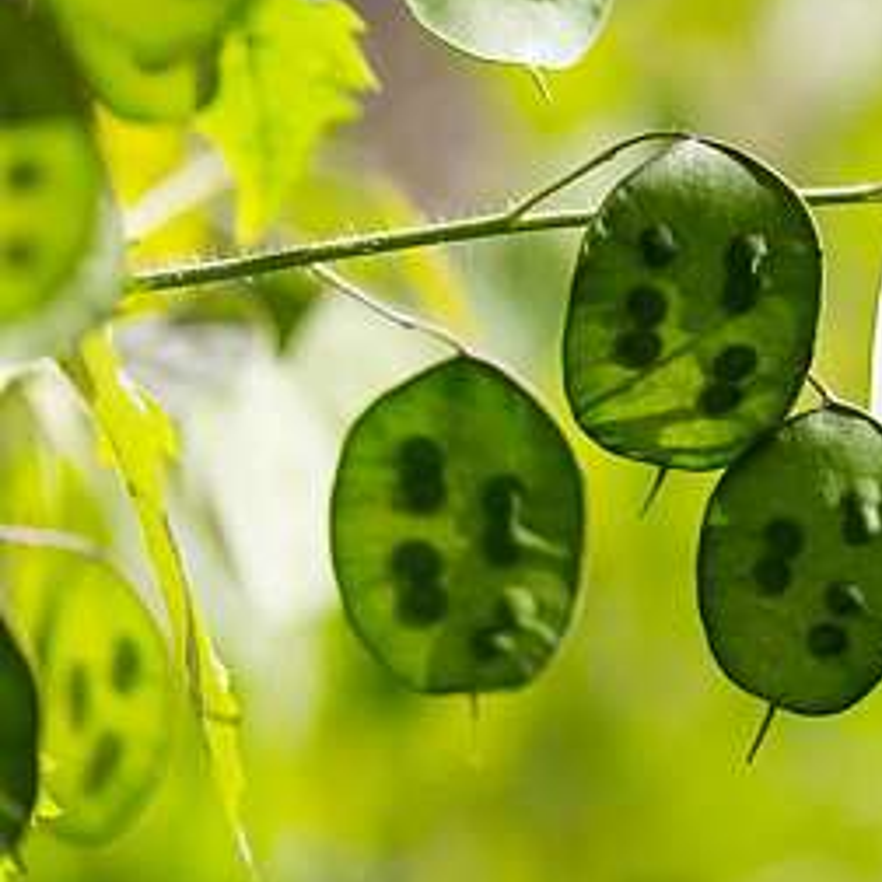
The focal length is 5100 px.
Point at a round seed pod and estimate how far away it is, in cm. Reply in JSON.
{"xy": [460, 530], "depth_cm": 60.0}
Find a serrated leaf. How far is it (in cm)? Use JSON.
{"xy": [285, 82], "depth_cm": 65.8}
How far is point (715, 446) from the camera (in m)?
0.583
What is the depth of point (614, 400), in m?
0.582
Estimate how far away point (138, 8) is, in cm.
53.1
